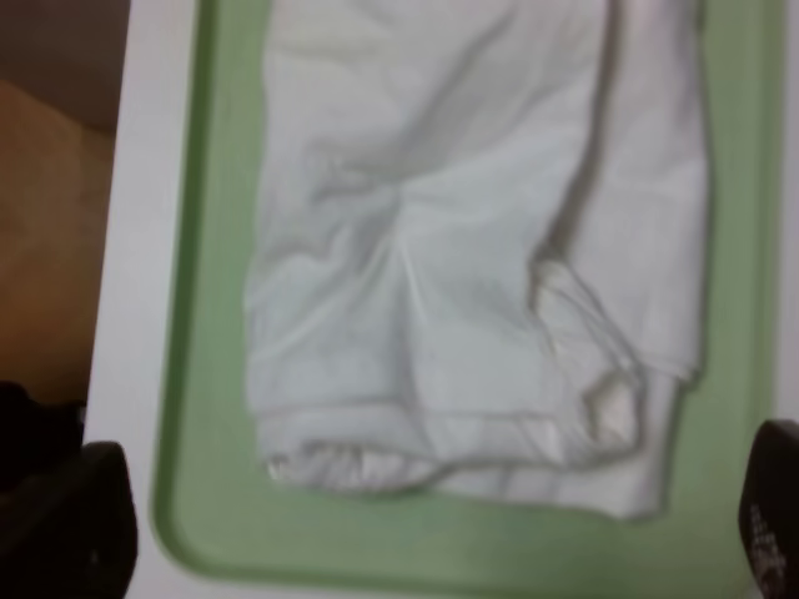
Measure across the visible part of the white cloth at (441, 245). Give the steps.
True span ≈ 17.6 cm
Opposite edges: (257, 234), (701, 261)
Span in the image = √((701 - 257)² + (261 - 234)²) = 445 px
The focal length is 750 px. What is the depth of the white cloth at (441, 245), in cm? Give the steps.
Distance from the camera = focal length · true span / span in the image = 750 · 17.6 / 445 = 29.7 cm
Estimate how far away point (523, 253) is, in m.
0.291
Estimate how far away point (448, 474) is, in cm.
29.8
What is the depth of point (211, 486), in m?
0.313
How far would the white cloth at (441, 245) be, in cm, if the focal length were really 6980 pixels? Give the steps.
Distance from the camera = focal length · true span / span in the image = 6980 · 17.6 / 445 = 276.1 cm
